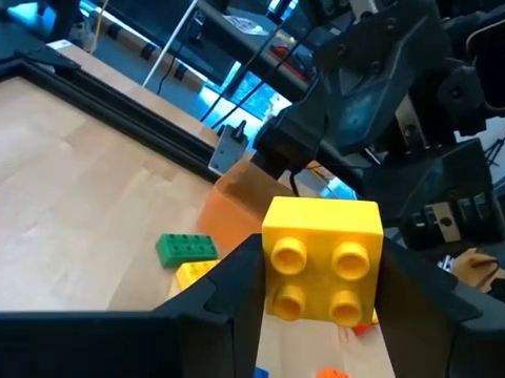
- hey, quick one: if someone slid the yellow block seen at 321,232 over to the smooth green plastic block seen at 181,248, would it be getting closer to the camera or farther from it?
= farther
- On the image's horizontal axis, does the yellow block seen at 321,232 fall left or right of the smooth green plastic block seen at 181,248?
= right
